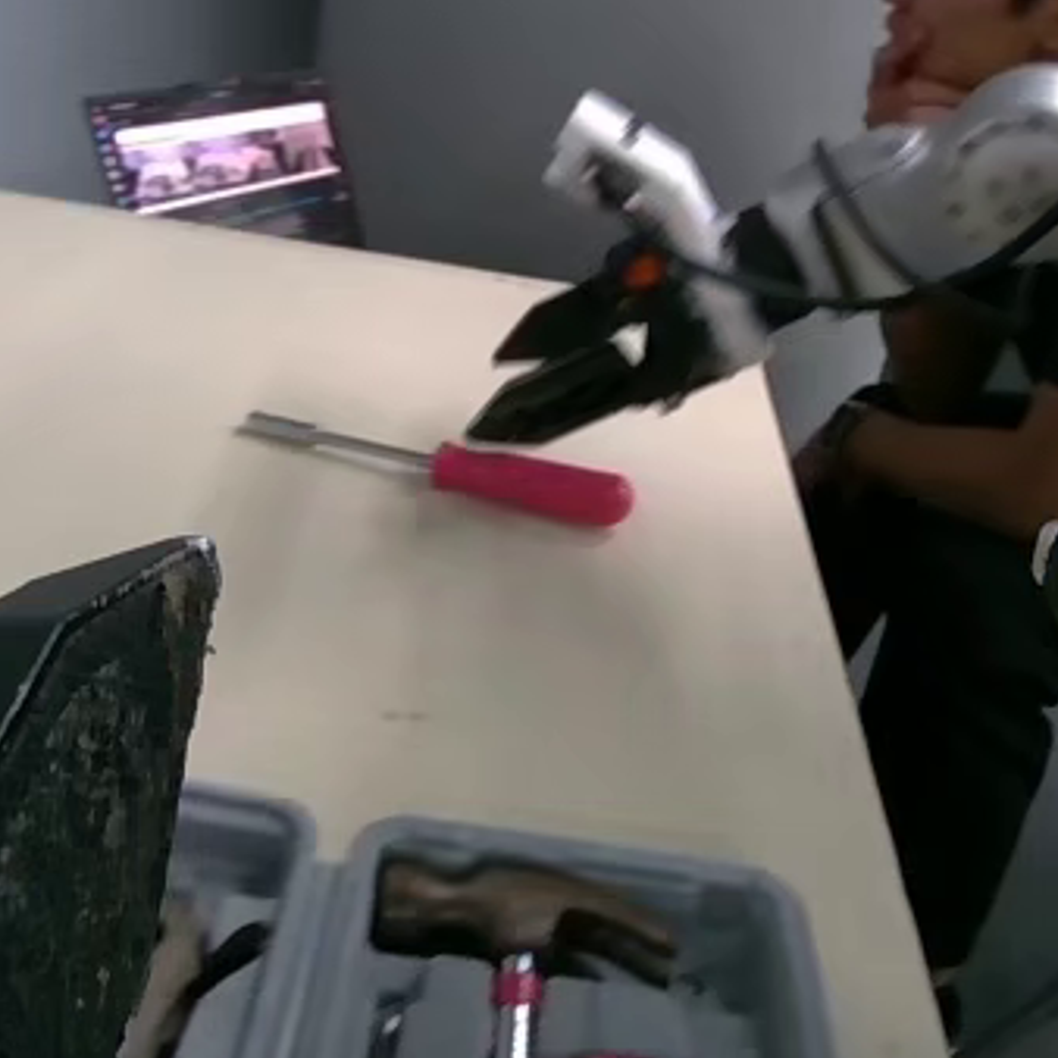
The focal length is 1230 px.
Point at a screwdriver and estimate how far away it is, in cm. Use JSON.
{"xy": [561, 493], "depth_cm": 49.7}
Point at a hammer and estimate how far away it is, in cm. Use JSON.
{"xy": [511, 915], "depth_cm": 29.3}
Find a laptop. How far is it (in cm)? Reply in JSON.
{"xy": [242, 151], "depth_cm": 107.6}
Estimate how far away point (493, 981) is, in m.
0.280
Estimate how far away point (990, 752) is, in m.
0.926
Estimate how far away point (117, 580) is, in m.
0.085
